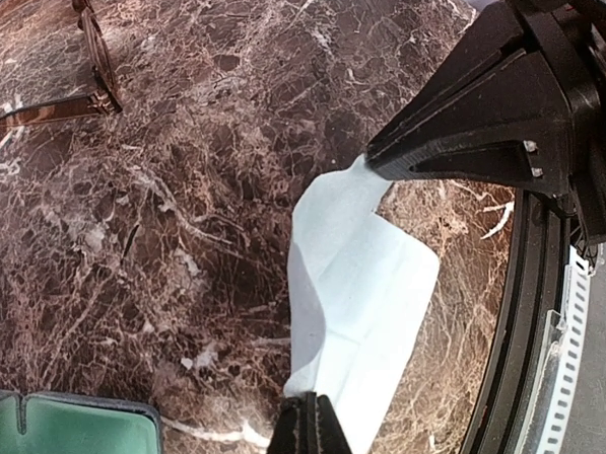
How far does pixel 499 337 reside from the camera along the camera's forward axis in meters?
0.207

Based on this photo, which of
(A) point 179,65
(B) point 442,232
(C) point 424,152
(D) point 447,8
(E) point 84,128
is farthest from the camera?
(D) point 447,8

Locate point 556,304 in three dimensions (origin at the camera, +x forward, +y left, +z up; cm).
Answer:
(23.4, -21.3, -6.5)

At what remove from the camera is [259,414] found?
152 mm

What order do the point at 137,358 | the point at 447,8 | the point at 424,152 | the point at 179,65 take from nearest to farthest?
the point at 424,152
the point at 137,358
the point at 179,65
the point at 447,8

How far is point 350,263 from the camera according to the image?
188 millimetres

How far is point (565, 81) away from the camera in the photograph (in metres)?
0.066

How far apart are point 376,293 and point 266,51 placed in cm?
17.1

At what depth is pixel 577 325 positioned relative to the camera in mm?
234

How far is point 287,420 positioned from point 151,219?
12.4 cm

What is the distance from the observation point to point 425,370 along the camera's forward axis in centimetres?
18.4

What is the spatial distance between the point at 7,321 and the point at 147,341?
0.077 m

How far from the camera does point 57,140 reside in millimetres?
157

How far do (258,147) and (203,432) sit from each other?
15.3 cm

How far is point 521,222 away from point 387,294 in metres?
0.146

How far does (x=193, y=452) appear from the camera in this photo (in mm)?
137

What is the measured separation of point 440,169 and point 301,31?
16.9cm

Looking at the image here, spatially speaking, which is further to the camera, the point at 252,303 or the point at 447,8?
the point at 447,8

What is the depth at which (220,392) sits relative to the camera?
150mm

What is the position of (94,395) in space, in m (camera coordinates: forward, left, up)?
(0.131, 0.098, -0.080)

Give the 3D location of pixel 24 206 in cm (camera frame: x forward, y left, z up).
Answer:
(14.3, 14.7, 1.1)

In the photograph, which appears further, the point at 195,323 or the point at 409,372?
the point at 409,372

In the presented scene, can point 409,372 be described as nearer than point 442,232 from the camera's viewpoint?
Yes
